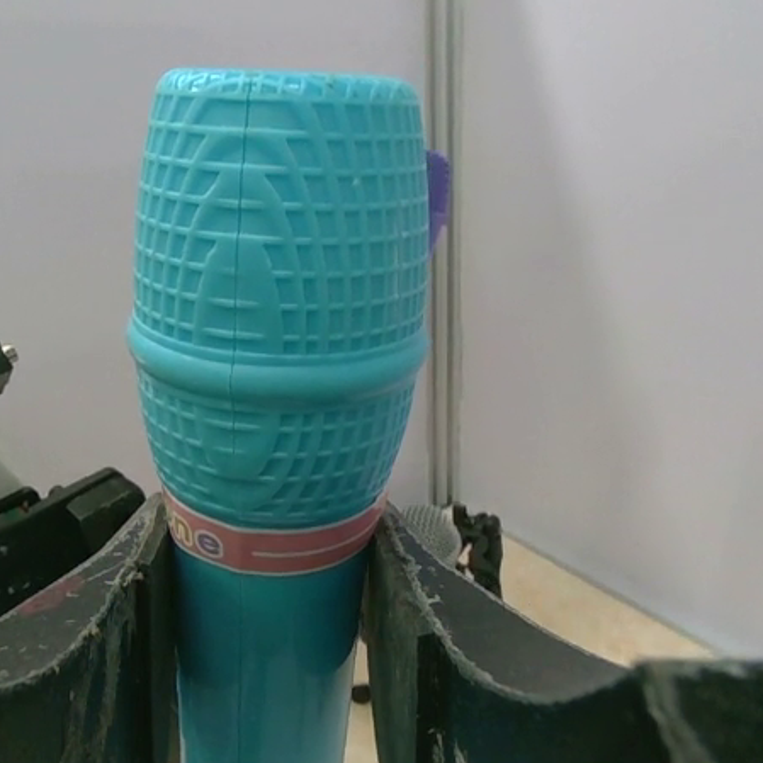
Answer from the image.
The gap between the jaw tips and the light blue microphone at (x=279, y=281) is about 68 millimeters.
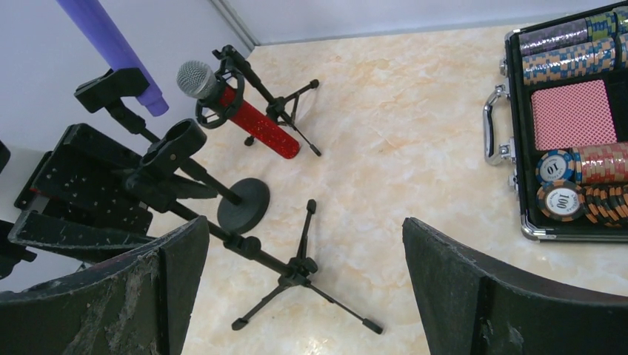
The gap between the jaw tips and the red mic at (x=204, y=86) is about 345 millimeters.
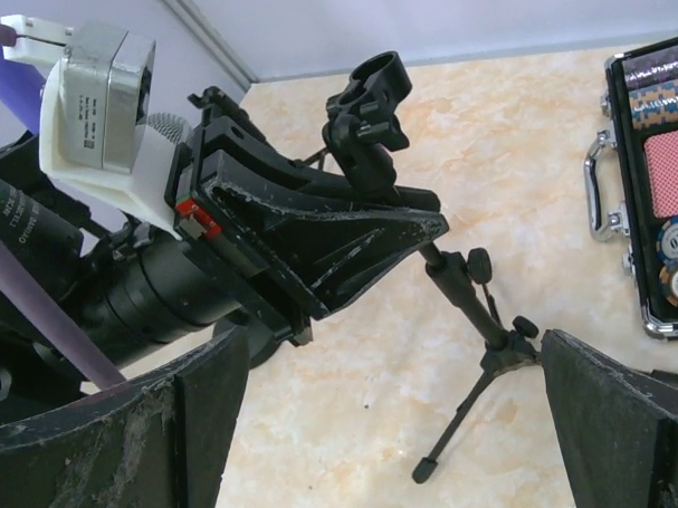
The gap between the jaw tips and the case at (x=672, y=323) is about 271 millimeters.
